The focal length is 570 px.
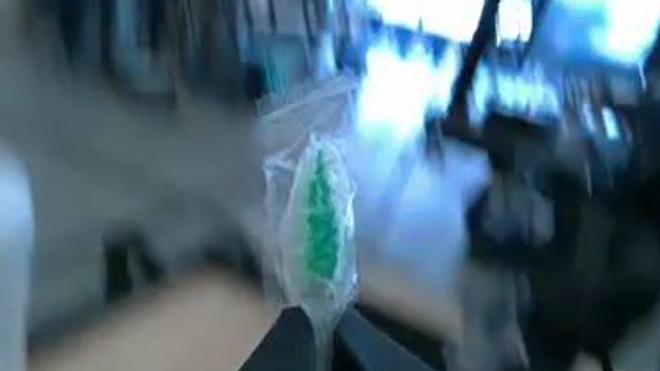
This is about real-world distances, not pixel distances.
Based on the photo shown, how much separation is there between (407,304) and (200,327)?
25.4cm

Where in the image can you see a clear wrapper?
(314,234)

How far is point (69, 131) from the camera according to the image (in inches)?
136.82

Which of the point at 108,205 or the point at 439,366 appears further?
the point at 108,205

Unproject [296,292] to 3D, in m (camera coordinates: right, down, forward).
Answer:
(-0.006, 0.020, 0.105)

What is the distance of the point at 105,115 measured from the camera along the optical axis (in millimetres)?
3920

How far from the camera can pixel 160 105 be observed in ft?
14.585

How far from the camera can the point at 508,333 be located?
25.56 inches

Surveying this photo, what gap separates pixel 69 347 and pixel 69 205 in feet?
7.386

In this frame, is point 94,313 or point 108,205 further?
point 108,205

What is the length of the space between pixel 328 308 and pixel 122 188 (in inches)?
115.63

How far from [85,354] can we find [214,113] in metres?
4.246

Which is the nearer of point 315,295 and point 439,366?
point 315,295

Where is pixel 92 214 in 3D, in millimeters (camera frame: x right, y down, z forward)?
(-1069, 129, 2480)

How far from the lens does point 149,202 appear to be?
2.754 metres

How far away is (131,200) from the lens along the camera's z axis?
107.17 inches

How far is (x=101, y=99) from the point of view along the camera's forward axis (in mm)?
4258

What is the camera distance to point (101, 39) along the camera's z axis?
4.463 meters
